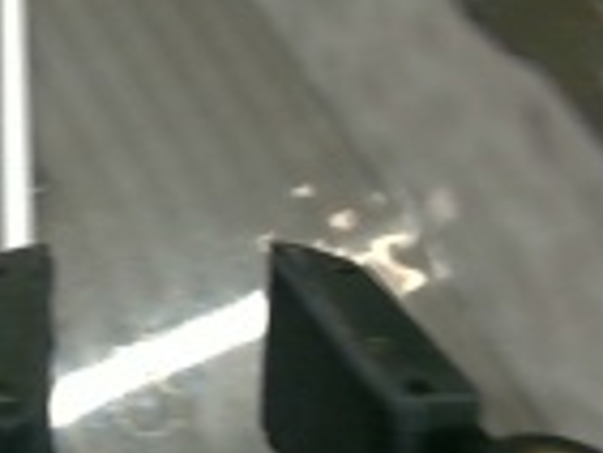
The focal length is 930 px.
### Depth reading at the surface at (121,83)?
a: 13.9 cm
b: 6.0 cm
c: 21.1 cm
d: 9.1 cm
c

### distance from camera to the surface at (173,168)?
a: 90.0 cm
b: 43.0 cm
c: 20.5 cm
c

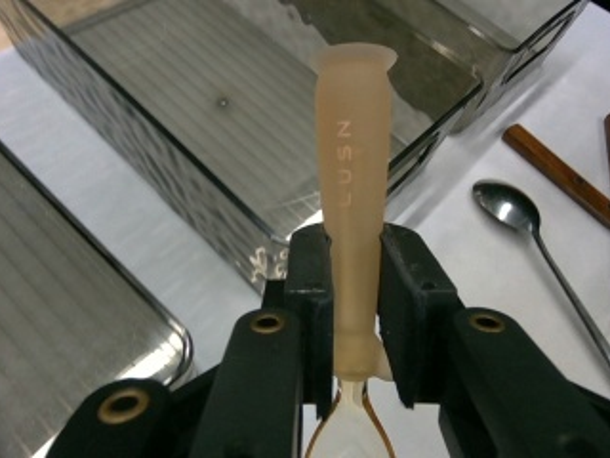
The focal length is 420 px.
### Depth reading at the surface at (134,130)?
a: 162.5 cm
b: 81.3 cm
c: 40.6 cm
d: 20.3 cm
d

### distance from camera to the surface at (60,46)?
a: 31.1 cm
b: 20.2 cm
b

